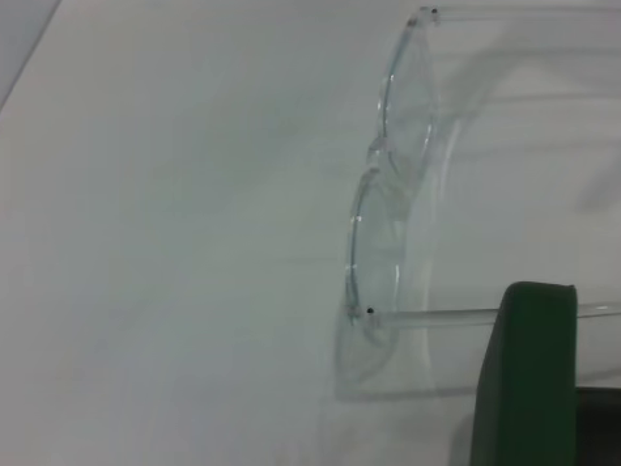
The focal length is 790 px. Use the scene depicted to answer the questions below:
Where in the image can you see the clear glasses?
[387, 199]

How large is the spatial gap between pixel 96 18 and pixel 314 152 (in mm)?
207

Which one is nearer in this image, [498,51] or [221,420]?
[221,420]

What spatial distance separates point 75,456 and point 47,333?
66 mm

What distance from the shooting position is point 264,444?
285mm

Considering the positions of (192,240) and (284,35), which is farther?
(284,35)

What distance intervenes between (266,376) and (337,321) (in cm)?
3.5

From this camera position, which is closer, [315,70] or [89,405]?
[89,405]

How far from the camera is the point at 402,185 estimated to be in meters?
0.338

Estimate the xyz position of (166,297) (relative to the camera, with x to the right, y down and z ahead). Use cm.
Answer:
(-6.3, 2.8, 34.3)

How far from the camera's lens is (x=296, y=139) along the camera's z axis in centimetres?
37.6

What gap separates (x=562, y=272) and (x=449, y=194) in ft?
0.193

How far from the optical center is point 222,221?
35.9 cm

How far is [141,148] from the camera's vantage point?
0.408 metres

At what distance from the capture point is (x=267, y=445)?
285mm

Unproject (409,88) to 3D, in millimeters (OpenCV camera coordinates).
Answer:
(45, -66, 372)

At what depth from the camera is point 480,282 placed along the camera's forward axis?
0.979ft

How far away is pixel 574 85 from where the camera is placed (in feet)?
1.118
